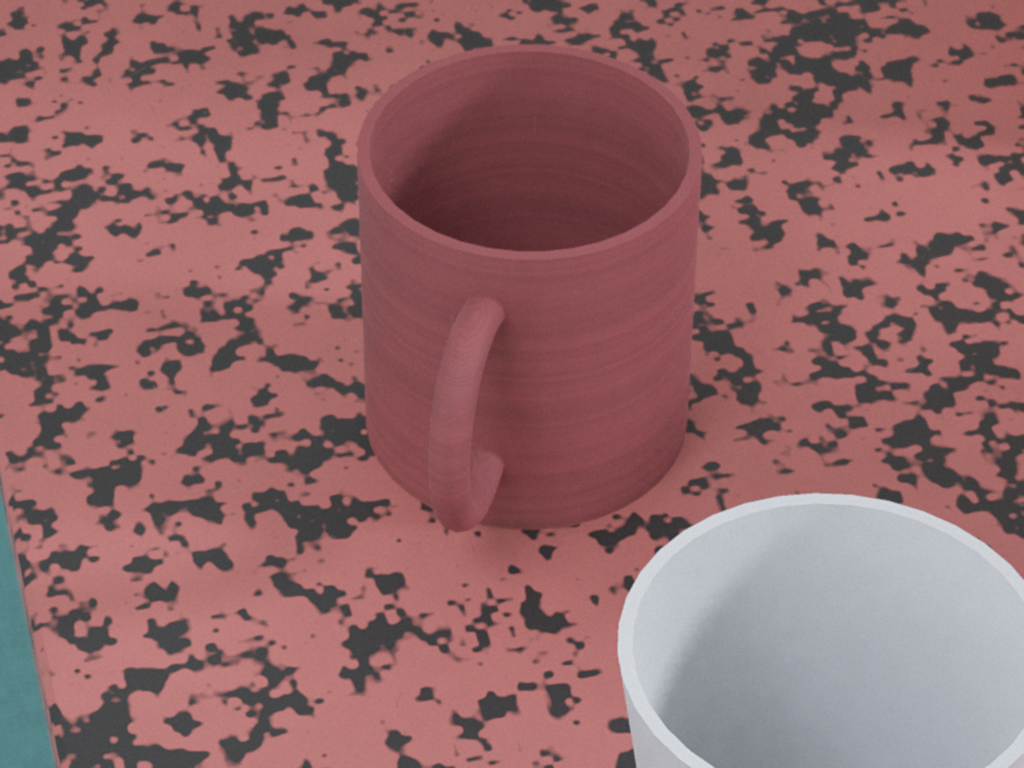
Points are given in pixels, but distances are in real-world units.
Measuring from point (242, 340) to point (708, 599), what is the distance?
0.219 meters

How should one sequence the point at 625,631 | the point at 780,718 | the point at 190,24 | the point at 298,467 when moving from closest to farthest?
the point at 625,631 < the point at 780,718 < the point at 298,467 < the point at 190,24

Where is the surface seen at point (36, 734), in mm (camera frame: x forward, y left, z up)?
(1752, 254, -187)

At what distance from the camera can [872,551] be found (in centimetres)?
70.1

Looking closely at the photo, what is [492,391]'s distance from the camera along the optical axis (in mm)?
794

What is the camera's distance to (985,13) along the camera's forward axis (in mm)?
988

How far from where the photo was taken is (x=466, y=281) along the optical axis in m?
0.773

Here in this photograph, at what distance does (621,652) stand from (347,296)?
249 mm

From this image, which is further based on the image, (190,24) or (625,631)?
(190,24)

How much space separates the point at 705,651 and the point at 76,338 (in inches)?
9.56

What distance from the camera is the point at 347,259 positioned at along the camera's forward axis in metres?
0.902

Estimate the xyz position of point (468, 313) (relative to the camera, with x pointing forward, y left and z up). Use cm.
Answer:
(76.7, 1.0, 1.6)

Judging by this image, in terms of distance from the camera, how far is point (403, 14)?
986mm

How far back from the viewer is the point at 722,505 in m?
0.832

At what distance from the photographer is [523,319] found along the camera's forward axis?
0.777 meters

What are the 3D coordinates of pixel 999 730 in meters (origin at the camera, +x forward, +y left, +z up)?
(0.689, -0.103, -0.073)

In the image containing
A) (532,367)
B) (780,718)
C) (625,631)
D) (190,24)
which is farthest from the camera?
(190,24)

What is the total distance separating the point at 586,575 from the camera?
0.814 m

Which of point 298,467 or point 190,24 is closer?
point 298,467

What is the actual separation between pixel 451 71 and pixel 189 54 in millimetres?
170

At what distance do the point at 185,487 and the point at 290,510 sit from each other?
1.12 inches

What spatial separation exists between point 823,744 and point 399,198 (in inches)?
7.47

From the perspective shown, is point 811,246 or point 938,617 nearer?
point 938,617
